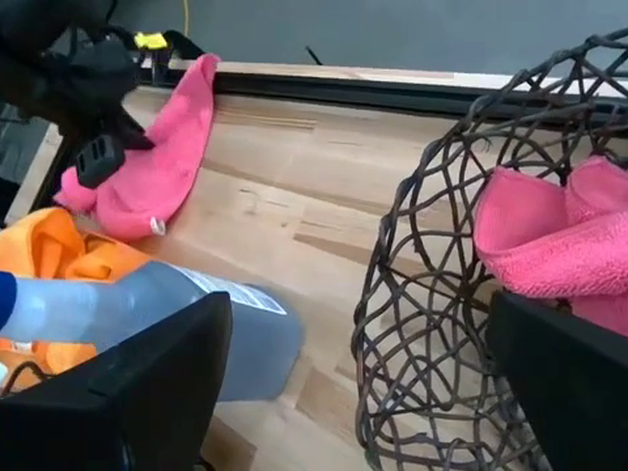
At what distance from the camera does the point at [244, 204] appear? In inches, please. 18.0
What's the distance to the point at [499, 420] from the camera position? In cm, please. 27.6
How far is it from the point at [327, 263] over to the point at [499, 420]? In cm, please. 18.1
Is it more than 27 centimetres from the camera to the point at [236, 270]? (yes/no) Yes.
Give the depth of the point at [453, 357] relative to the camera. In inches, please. 11.3
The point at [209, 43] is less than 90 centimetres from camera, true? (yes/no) No.
